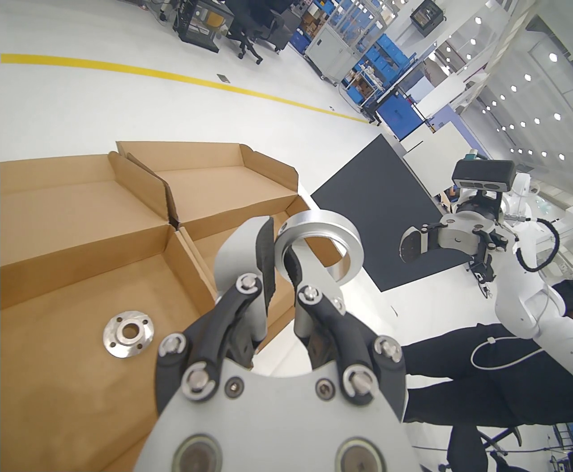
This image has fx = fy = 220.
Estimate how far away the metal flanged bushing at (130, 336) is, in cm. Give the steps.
Physical span ~ 5.5 cm
Edges: (112, 318), (143, 349)
Apparent span = sqrt((143 - 112)**2 + (349 - 318)**2) = 44 px
Distance = focal length * physical span / apparent span = 220 * 5.5 / 44 = 27.5 cm
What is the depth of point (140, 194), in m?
0.338
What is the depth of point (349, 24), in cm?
456.2
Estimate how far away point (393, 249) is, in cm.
116.2
